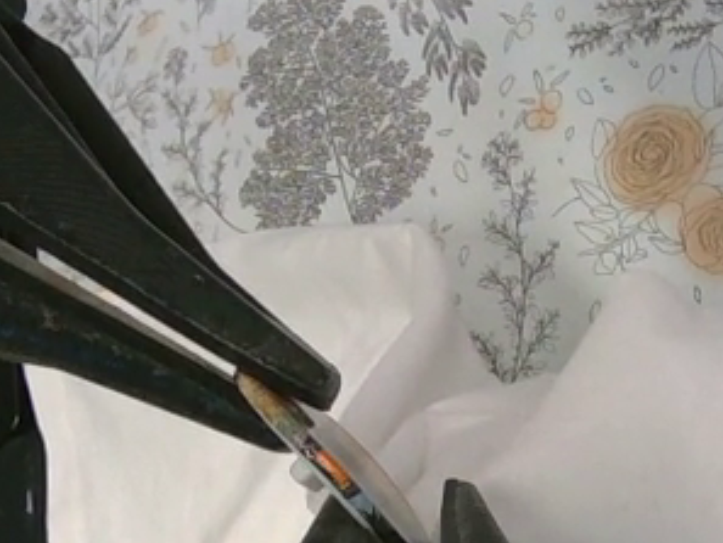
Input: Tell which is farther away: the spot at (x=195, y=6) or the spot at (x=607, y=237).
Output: spot at (x=195, y=6)
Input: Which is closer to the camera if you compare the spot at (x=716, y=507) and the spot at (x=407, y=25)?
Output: spot at (x=716, y=507)
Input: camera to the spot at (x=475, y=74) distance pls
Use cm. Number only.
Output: 40.3
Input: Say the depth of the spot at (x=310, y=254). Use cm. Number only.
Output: 42.1
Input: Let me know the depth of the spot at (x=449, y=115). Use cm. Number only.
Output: 40.5
